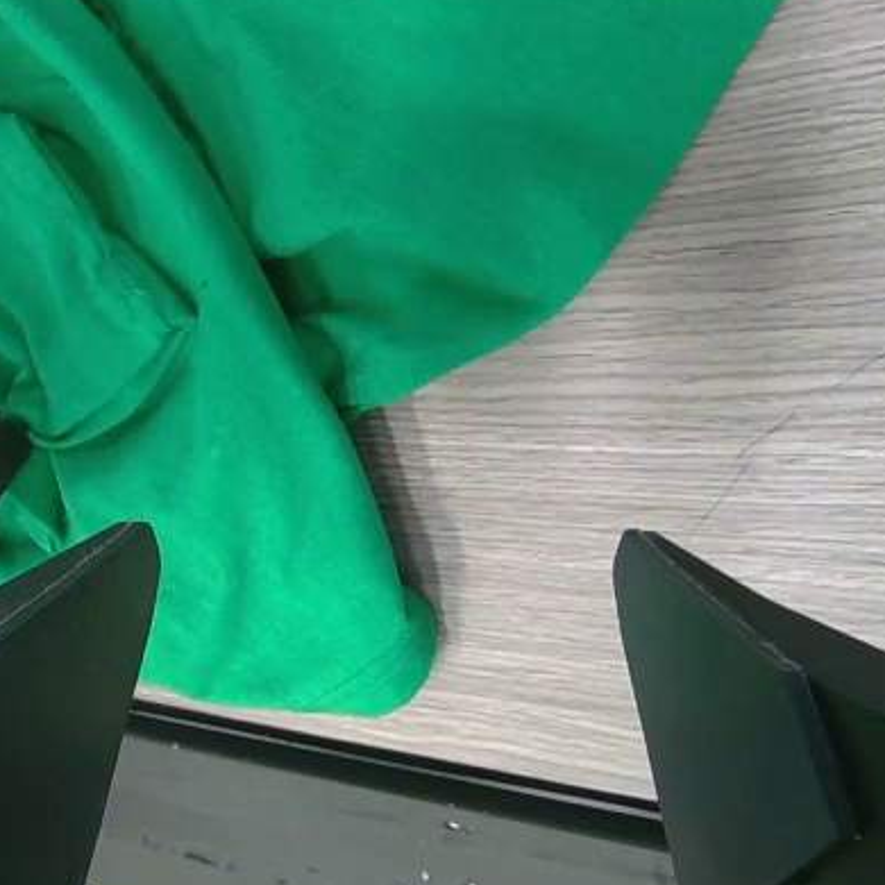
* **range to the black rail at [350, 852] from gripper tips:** 23 centimeters
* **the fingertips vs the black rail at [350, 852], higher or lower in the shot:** higher
